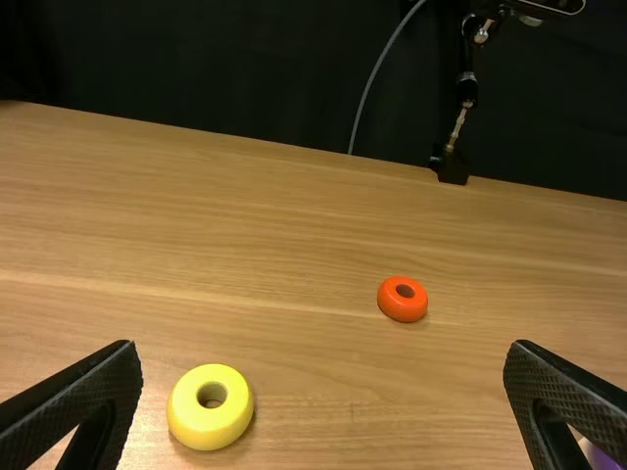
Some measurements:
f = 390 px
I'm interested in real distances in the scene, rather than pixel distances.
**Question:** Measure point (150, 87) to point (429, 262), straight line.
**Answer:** Approx. 536 millimeters

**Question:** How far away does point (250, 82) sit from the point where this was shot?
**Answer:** Approx. 634 millimeters

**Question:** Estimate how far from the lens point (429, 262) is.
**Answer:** Approx. 405 millimeters

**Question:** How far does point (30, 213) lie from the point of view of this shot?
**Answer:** Approx. 349 millimeters

